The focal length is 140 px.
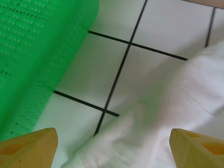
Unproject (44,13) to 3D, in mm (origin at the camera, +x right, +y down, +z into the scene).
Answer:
(-104, -111, 212)

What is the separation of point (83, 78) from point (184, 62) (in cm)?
13.7

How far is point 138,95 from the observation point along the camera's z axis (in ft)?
0.572

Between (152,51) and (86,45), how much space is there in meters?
0.093

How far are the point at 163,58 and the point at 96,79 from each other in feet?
0.310

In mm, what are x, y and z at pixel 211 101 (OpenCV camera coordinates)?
(121, 20, 167)

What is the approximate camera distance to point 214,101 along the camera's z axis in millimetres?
167

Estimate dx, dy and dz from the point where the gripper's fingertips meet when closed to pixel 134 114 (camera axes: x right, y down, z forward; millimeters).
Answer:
(27, 2, 74)

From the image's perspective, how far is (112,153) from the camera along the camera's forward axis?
6.18 inches

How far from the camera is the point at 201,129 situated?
0.159 metres

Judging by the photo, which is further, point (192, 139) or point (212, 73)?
point (212, 73)

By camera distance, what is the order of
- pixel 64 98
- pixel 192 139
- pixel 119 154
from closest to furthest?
pixel 192 139, pixel 119 154, pixel 64 98

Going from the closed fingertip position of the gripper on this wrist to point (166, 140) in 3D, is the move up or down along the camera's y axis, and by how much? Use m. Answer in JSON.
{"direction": "down", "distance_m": 0.030}

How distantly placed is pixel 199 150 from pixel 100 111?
0.393ft

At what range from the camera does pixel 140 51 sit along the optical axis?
7.54 inches

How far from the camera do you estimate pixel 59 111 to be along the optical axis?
175 mm

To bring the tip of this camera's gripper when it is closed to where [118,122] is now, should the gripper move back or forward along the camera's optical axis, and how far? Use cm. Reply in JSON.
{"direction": "forward", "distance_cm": 7.3}

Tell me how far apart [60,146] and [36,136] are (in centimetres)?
9.7

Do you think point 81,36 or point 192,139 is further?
point 81,36

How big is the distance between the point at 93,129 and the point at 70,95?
2.08 inches

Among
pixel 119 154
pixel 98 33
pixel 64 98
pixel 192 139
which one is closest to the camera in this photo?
pixel 192 139

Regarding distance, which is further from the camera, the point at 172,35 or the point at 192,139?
the point at 172,35

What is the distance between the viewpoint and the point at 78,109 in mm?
174

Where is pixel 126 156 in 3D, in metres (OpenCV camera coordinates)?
(0.017, 0.080, 0.156)

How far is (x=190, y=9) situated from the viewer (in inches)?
8.12

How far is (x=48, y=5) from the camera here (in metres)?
0.215

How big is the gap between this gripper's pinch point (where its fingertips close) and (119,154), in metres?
0.077
